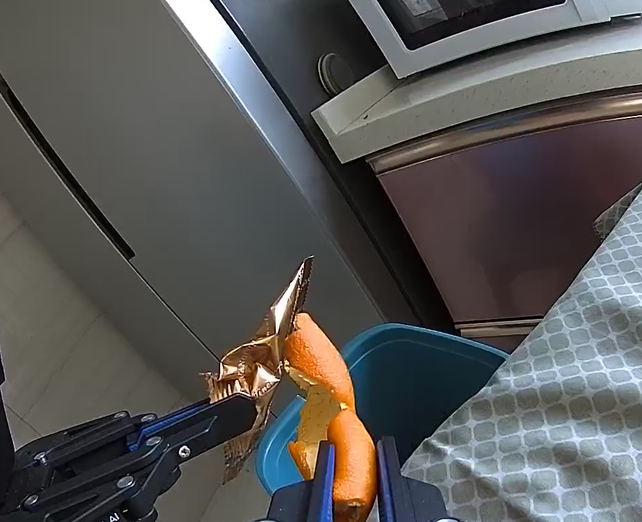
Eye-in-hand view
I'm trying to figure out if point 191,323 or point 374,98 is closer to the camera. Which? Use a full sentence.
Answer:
Comparing point 191,323 and point 374,98, the smaller distance from the camera belongs to point 374,98.
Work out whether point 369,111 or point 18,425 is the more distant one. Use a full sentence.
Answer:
Comparing point 369,111 with point 18,425, the object at greater depth is point 18,425.
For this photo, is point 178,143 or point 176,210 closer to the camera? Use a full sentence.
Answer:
In this photo, of point 178,143 and point 176,210, the one closer to the camera is point 178,143.
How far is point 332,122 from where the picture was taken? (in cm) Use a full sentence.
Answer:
The range from the camera to point 332,122 is 54.5 cm.
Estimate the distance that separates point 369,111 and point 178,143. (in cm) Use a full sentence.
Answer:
As the crow flies, point 369,111 to point 178,143 is 27.7 cm.
